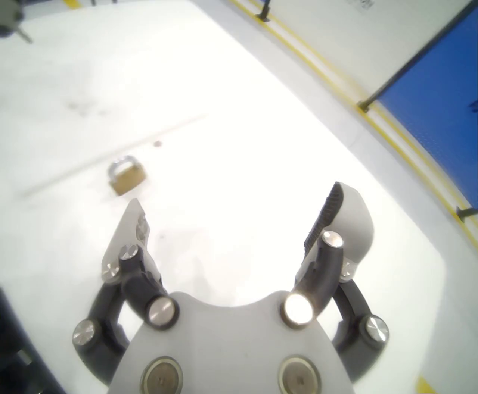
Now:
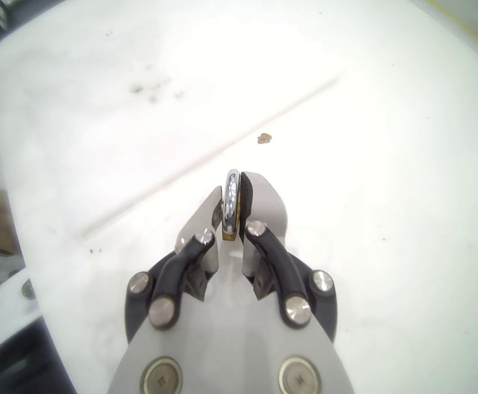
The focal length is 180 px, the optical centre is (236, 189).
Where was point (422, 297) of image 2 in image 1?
[242, 227]
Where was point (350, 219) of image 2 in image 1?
[204, 188]
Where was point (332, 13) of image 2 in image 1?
[213, 75]
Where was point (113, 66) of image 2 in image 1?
[53, 88]
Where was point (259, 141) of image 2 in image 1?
[154, 145]
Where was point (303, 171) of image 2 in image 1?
[179, 163]
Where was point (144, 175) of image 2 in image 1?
[73, 161]
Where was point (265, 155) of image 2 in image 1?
[158, 153]
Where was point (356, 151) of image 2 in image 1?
[211, 154]
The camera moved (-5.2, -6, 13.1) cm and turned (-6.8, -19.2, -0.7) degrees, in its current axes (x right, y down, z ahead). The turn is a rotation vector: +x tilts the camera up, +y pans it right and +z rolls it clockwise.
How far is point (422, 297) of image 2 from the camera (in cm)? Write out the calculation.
In image 1: (242, 227)
Lens distortion: too large to triangulate
Estimated depth ~ 13.0 cm
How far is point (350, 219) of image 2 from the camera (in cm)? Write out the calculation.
In image 1: (204, 188)
Lens distortion: small
Without the rotation = (204, 188) rotated by (6.8, 19.2, 0.7) degrees = (265, 166)
Parallax in x = 265 - 350 = -85 px
Pixels from centre = 265 - 236 = 29 px
Depth = (focal length * move right - pixels from centre * move ahead) / parallax = (180 * (-5.2) - 29 * 13.1) / (-85) = (-936 - 379.9) / (-85) = -1315.9 / (-85) = 15.5 cm
